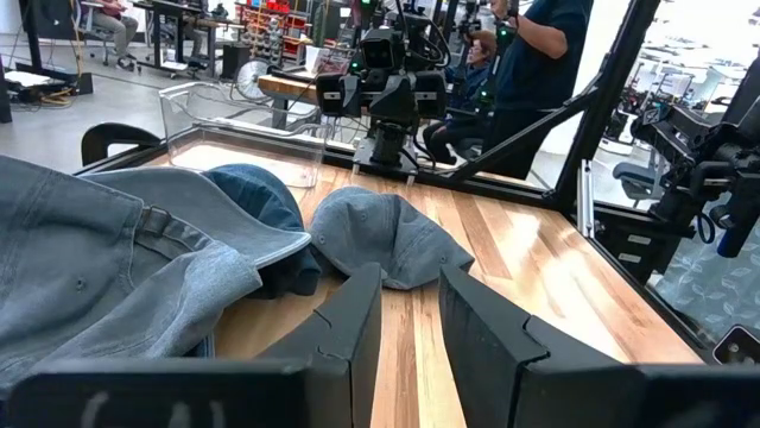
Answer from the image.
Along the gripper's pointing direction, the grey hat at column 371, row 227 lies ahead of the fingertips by 29.8cm.
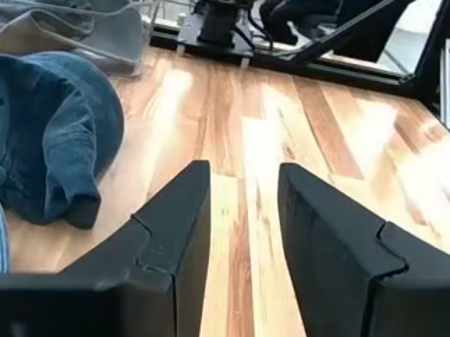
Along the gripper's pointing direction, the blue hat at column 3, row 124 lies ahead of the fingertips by 22.8cm.
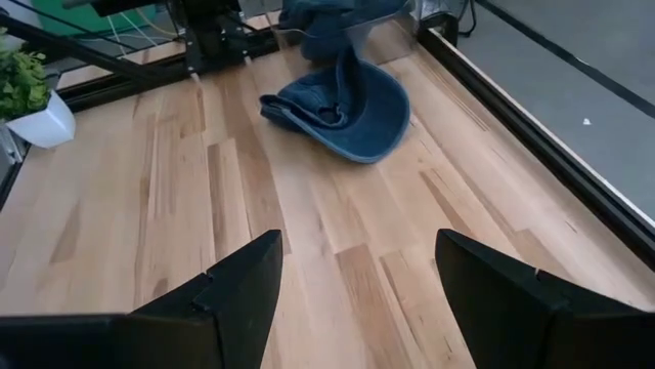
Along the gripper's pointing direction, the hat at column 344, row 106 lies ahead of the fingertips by 41.3cm.
